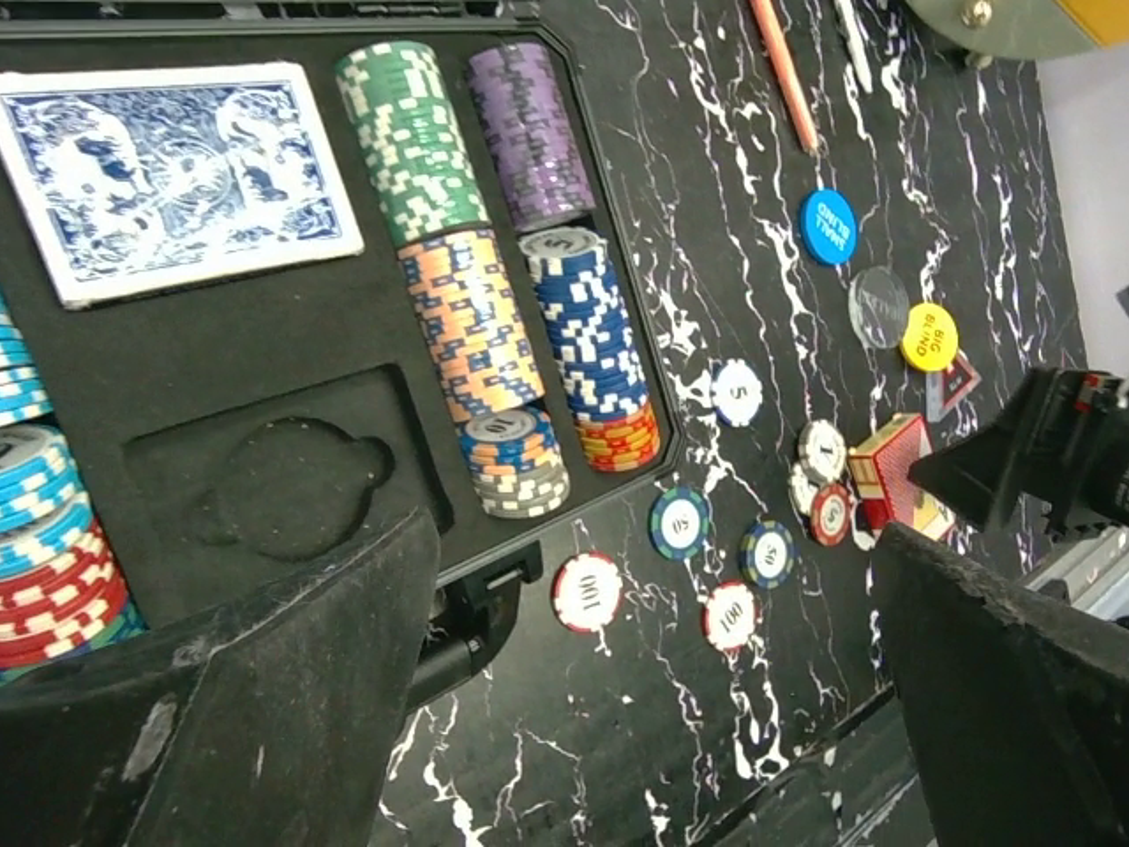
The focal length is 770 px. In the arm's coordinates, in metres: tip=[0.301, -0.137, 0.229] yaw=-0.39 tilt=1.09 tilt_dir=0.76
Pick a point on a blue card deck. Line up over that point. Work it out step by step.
Blue card deck: at (164, 177)
Where the gripper would land: (334, 499)
Error right in the picture ~ -0.069 m
Error up in the picture ~ 0.100 m
Picture right, in the arm's axes = (cos(yaw), sin(yaw)) = (cos(-0.39), sin(-0.39)) = (0.925, -0.380)
Picture up, in the arm's axes = (-sin(yaw), cos(yaw)) = (0.380, 0.925)
Move = error right * picture right + error up * picture up = -0.069 * (0.925, -0.380) + 0.100 * (0.380, 0.925) = (-0.026, 0.119) m
Target = tip + move = (0.301, -0.137) + (-0.026, 0.119) = (0.275, -0.018) m
Distance to move = sqrt((-0.026)**2 + 0.119**2) = 0.122 m
Already lined up (within 0.02 m)? 0.122 >= 0.02, so no
